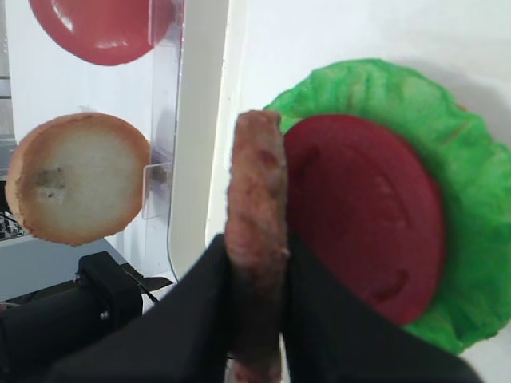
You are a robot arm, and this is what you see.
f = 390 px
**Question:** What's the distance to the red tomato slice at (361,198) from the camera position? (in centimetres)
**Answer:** 14.2

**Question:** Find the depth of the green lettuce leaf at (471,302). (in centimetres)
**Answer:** 12.7

